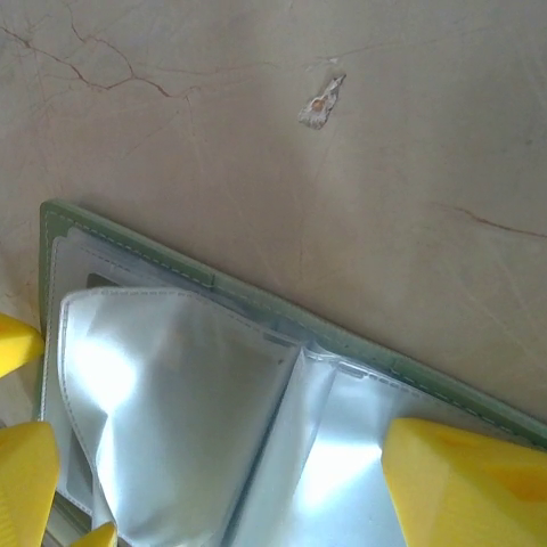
Sweeping the gripper from the image's left edge toward its right edge, which object does it meet first, the small chip at x=321, y=100 or the sleeves at x=173, y=399?
Answer:
The sleeves.
To move the sleeves at x=173, y=399 toward the middle of the image, do I slide it left or right?
Answer:
Right.
